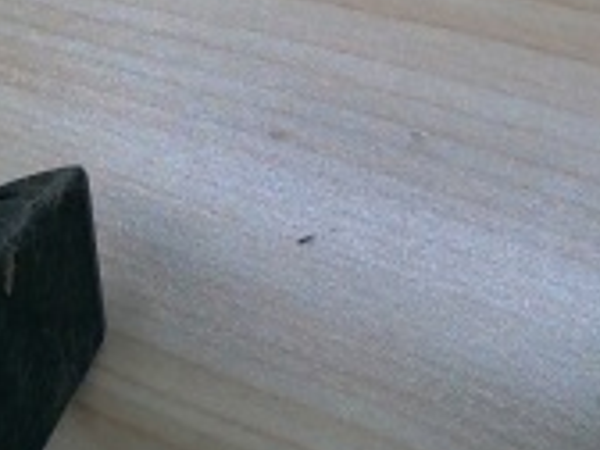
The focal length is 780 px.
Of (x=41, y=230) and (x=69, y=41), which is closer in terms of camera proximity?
(x=41, y=230)

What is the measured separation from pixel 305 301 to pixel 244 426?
1.8 cm

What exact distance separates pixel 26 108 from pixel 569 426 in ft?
0.29

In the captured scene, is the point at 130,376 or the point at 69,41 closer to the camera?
the point at 130,376

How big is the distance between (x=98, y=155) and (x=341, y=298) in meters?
0.04

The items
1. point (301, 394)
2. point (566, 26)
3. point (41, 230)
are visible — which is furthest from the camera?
point (566, 26)

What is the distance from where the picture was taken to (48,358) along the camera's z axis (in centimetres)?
7.7

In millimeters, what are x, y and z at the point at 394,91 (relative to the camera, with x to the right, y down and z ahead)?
(14, -20, 116)

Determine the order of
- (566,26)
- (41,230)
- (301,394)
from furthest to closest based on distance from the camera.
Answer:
1. (566,26)
2. (301,394)
3. (41,230)

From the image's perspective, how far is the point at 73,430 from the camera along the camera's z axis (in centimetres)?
9.9

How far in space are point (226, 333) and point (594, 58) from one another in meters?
0.07

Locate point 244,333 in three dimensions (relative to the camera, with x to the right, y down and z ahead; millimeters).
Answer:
(-7, 14, 102)

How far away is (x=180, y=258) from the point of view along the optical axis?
107 millimetres

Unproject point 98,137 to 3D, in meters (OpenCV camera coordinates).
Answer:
(-0.029, -0.013, 0.116)

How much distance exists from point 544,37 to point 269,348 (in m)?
0.06

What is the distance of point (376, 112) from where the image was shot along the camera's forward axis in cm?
11.5

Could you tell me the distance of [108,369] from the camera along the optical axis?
0.333 ft

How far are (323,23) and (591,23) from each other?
4.3cm

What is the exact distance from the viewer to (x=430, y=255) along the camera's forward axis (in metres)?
0.10

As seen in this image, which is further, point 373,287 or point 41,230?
point 373,287

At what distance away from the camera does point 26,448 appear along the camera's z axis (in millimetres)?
73

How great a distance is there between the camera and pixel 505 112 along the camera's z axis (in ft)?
0.37

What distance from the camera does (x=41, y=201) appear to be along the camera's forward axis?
7.6 cm
